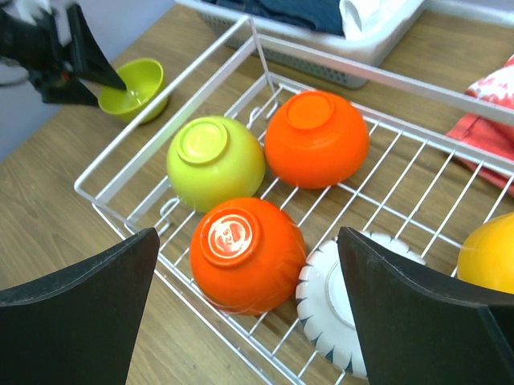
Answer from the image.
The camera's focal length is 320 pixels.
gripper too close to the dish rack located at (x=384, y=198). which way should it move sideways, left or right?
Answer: Left.
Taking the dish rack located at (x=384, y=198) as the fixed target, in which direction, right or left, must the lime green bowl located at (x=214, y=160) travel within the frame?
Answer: Right.
